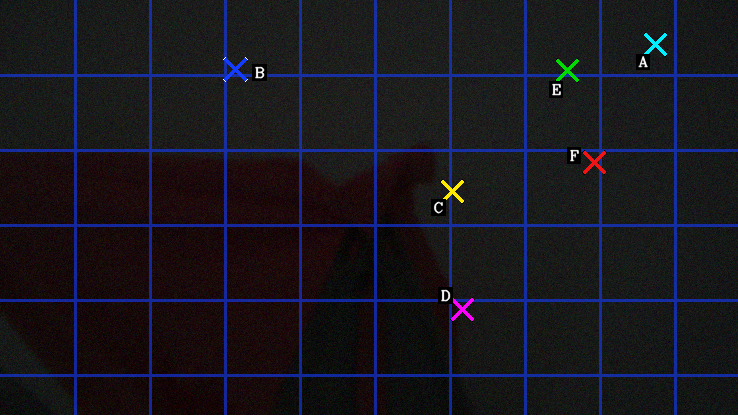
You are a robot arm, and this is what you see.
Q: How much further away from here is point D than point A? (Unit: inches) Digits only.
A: 4.2
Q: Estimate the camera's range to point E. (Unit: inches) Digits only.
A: 7.9
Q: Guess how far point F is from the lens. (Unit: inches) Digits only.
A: 8.7
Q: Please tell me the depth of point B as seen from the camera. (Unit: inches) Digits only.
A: 9.4
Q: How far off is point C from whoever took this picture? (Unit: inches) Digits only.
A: 9.8
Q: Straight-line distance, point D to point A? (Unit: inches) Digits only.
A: 10.6
